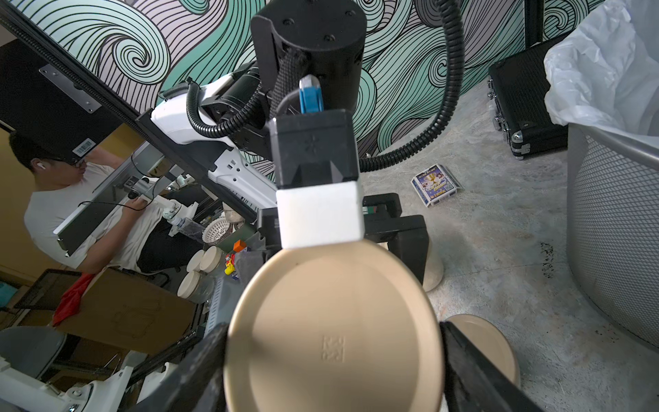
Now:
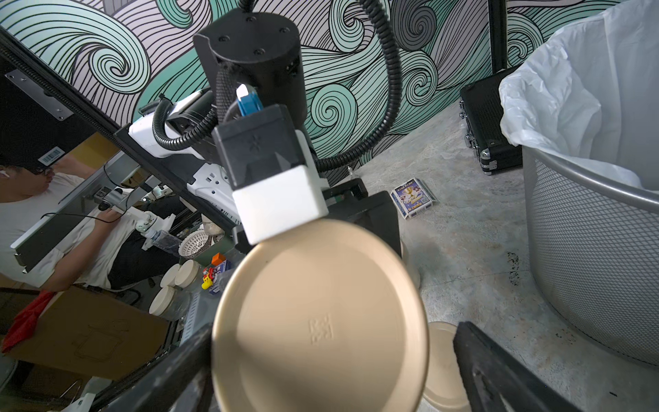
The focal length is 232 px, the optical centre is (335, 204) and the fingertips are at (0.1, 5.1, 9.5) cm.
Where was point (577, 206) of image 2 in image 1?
[639, 192]
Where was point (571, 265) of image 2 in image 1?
[619, 258]
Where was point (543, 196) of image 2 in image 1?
[593, 182]
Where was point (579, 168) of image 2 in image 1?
[648, 148]
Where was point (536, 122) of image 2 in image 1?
[592, 97]
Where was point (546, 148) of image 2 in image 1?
[605, 126]
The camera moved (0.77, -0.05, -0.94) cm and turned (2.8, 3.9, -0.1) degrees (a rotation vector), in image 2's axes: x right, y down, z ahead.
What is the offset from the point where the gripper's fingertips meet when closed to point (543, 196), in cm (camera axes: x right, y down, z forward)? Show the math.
Match in image 1: (593, 182)
Lens distortion: small, but non-square pixels can throw off triangulation
Estimated depth ≈ 21.1 cm
Right of the camera = (x − centre x) × depth / focal length = (543 − 335) × 21.1 / 232 = 18.9 cm
Down from the camera = (y − centre y) × depth / focal length = (196 − 204) × 21.1 / 232 = -0.7 cm
From the fingertips = (right, down, depth) − fingertips = (18.9, -0.7, 21.1) − (0.1, 5.1, 9.5) = (18.8, -5.8, 11.6) cm
Between the fingers? no
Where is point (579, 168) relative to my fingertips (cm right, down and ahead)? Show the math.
Match in image 1: (648, 148)
Lens distortion: small, but non-square pixels can throw off triangulation
Estimated depth ≈ 15.3 cm
Right of the camera ≈ 16.1 cm
Down from the camera ≈ -2.2 cm
From the fingertips = (right, down, depth) − fingertips = (16.1, -2.2, 15.3) − (0.1, 5.1, 9.5) = (16.0, -7.3, 5.8) cm
Between the fingers? no
